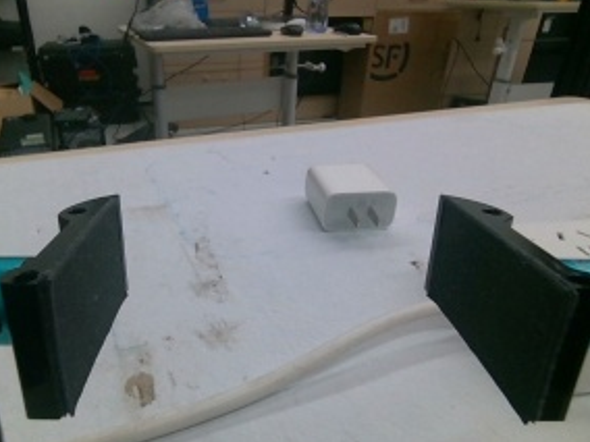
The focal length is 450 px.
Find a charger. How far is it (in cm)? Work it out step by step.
Pixel: (352, 200)
Edge pixels: (306, 197), (395, 197)
Size in the image = 395 - 306 = 89 px
True size ≈ 5.8 cm
Depth = focal length · true size / size in the image = 450 · 5.8 / 89 = 29.3 cm
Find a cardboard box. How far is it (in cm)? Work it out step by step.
Pixel: (393, 71)
Edge pixels: (346, 61), (445, 67)
Size in the image = √((445 - 346)² + (67 - 61)²) = 99 px
True size ≈ 59.3 cm
Depth = focal length · true size / size in the image = 450 · 59.3 / 99 = 269.5 cm
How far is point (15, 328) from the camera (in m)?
0.070
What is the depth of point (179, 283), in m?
0.243
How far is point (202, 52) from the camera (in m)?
1.388
